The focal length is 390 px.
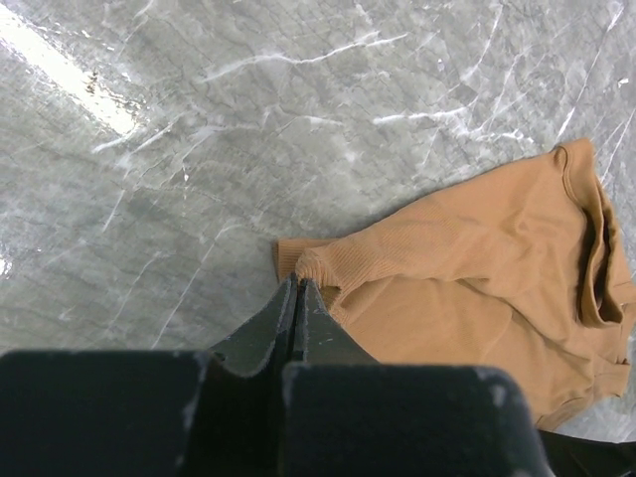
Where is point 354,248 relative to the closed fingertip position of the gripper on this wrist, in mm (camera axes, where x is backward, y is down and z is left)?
(-53, -14, -25)

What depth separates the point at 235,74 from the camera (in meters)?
0.18

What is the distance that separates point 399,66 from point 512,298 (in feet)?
0.67

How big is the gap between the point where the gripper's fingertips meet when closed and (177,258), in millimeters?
73

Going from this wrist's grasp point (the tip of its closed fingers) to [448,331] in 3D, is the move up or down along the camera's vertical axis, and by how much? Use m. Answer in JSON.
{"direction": "down", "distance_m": 0.050}

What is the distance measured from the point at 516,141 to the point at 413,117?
0.11 meters

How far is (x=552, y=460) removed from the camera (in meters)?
0.37

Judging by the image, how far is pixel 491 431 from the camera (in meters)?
0.03

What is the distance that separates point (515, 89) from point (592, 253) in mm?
180

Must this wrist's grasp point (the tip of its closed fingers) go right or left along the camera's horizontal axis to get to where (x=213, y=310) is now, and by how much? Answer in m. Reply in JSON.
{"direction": "left", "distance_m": 0.048}

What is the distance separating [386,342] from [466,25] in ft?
0.72

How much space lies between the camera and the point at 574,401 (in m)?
0.42

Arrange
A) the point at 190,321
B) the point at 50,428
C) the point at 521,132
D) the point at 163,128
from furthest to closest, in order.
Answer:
the point at 521,132 → the point at 190,321 → the point at 163,128 → the point at 50,428

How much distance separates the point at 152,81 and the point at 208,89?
24 mm

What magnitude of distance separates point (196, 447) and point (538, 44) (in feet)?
1.20

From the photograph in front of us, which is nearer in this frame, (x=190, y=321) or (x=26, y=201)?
(x=26, y=201)

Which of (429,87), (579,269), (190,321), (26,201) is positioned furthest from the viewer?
(579,269)

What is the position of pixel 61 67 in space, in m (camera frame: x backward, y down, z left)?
(-0.151, -0.068, 0.100)

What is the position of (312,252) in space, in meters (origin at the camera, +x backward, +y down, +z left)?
(-0.192, 0.006, 0.002)

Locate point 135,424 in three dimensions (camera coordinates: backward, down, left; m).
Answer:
(-0.030, 0.014, 0.014)

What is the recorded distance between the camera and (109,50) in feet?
0.52

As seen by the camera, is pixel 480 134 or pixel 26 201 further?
pixel 480 134

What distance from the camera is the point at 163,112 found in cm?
17.3

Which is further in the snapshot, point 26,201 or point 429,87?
point 429,87

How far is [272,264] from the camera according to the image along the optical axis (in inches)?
8.47

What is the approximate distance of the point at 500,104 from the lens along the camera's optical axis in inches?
11.39

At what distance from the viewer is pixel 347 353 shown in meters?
0.08
